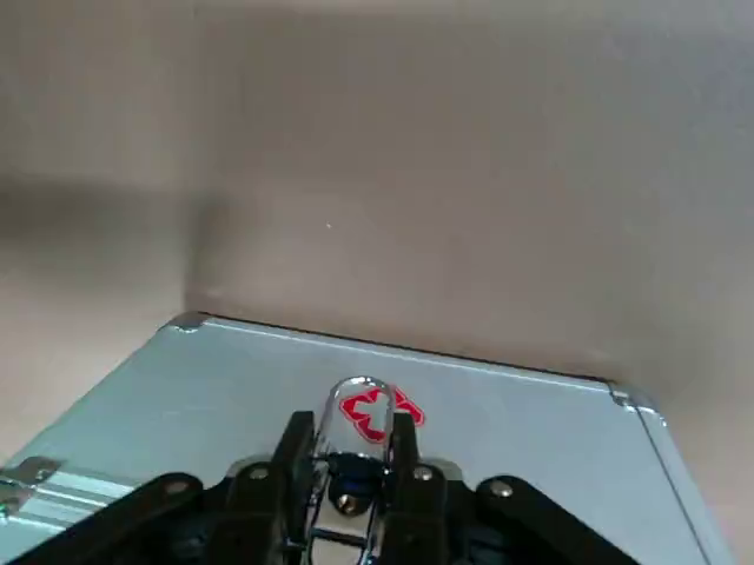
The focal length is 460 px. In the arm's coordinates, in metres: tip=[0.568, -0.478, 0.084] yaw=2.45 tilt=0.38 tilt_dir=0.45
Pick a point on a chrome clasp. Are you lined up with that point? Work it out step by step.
Chrome clasp: pixel (359, 406)
Going straight down, the gripper lands at: (354, 437)
Error right in the picture ~ -0.003 m
Error up in the picture ~ -0.007 m (measured parallel to the ground, though from here the point appears above the landing spot)
Picture right, in the arm's axes = (cos(yaw), sin(yaw)) = (cos(2.45), sin(2.45)) = (-0.770, 0.638)
Picture up, in the arm's axes = (-sin(yaw), cos(yaw)) = (-0.638, -0.770)
Move = error right * picture right + error up * picture up = -0.003 * (-0.770, 0.638) + (-0.007) * (-0.638, -0.770) = (0.007, 0.003) m
New position = tip + move = (0.568, -0.478) + (0.007, 0.003) = (0.575, -0.475) m
Length of the move = sqrt(0.007**2 + 0.003**2) = 0.008 m
Lined up (within 0.02 m)? 0.008 < 0.02, so yes
